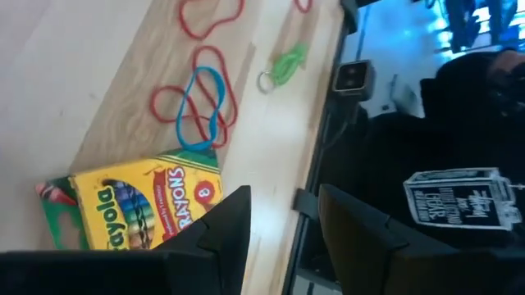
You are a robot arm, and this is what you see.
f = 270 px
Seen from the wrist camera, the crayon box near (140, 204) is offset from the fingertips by 9 centimeters to the left.
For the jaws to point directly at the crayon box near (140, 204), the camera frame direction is down.
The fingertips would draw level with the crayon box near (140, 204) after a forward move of 5 centimeters.
